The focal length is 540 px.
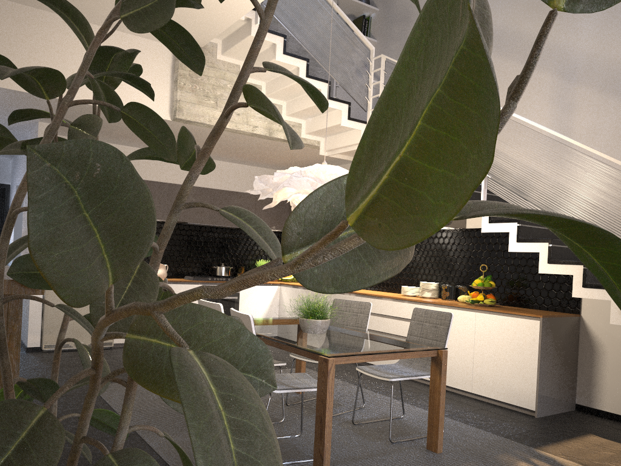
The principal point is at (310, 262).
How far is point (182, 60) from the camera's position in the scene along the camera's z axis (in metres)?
1.20

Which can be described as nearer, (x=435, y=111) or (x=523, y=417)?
(x=435, y=111)

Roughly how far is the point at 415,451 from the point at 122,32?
4979 millimetres

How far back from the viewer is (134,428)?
876 mm

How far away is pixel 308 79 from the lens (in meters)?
5.74

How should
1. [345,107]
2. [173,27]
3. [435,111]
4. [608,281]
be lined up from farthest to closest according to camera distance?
[345,107] → [173,27] → [608,281] → [435,111]

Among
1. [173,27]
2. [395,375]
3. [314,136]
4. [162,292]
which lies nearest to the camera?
[173,27]

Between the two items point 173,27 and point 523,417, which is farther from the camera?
point 523,417

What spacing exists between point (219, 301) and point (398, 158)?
7.53 metres

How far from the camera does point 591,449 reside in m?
3.87

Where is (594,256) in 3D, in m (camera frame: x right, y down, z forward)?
(0.25, -0.01, 0.48)

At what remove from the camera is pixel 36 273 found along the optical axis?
52.8 inches

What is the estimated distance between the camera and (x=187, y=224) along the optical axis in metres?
8.02

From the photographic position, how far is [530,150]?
4.42 meters

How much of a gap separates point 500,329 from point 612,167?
177 cm

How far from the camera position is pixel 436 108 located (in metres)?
0.31

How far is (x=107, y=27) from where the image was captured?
105cm

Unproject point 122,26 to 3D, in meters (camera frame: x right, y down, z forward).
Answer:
(-1.92, -2.41, 5.49)

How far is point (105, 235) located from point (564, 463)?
152 inches

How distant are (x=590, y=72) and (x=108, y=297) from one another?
5582mm

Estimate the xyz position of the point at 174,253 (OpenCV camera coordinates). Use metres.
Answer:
(-2.01, -0.13, 7.95)

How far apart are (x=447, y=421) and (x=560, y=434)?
86cm
